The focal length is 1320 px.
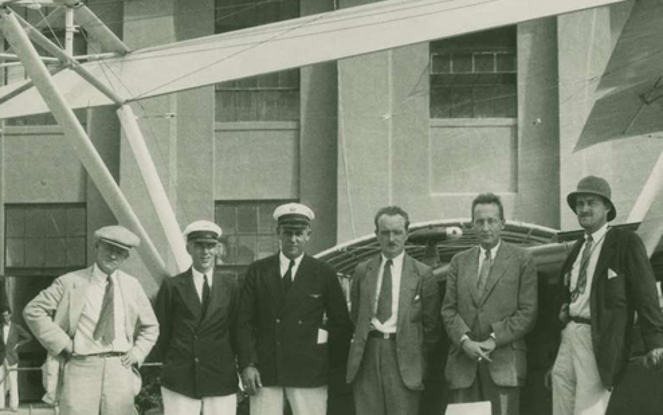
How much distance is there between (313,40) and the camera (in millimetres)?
11663

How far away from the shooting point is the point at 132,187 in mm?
22059

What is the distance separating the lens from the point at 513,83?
73.0 feet

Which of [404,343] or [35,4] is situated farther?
[35,4]

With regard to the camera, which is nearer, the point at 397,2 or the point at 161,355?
the point at 161,355

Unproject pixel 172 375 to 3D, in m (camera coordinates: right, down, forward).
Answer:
(-0.95, 1.01, 7.88)

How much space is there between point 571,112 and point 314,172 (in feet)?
14.4

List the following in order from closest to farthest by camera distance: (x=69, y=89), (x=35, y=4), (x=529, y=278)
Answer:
1. (x=529, y=278)
2. (x=35, y=4)
3. (x=69, y=89)

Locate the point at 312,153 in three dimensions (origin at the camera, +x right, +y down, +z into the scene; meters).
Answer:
(-0.33, -0.91, 22.35)

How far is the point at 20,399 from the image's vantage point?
2338 centimetres

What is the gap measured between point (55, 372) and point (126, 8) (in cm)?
1427

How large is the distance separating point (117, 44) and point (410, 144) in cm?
975

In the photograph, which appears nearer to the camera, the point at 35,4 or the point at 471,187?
the point at 35,4

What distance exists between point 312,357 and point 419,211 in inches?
545

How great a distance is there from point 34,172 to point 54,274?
5.99ft

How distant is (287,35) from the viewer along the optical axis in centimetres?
1177

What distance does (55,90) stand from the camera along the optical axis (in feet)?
34.4

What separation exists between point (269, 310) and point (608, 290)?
2.10 metres

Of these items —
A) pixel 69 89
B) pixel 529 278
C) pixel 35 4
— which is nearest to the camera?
pixel 529 278

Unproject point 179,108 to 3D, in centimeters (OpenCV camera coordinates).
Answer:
(-256, -167, 2220)

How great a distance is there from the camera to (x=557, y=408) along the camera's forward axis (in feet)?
23.3

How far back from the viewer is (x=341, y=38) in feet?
38.1

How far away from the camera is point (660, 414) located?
7.10 metres
